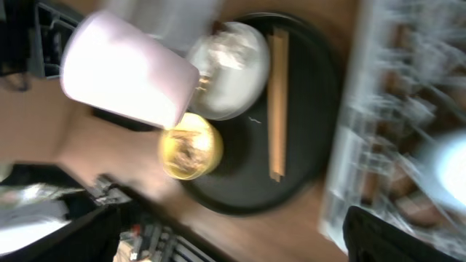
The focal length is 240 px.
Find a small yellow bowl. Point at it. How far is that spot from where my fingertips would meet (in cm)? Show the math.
Where the fingertips would meet: at (230, 217), depth ≈ 9.5 cm
Small yellow bowl: at (193, 124), depth ≈ 44.9 cm
Forward = object depth - fingertip depth = 44.9 - 9.5 = 35.4 cm
Right of the fingertips ≈ -7.1 cm
Down from the fingertips ≈ -4.7 cm
Straight-line distance = √(forward² + right² + down²) = √(35.4² + (-7.1)² + (-4.7)²) = 36.4 cm
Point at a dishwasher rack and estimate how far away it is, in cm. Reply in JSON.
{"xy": [408, 62], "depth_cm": 28.6}
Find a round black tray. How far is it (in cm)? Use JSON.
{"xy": [237, 191], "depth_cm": 40.9}
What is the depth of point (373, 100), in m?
0.299
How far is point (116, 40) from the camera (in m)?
0.158
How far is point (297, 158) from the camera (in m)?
0.359
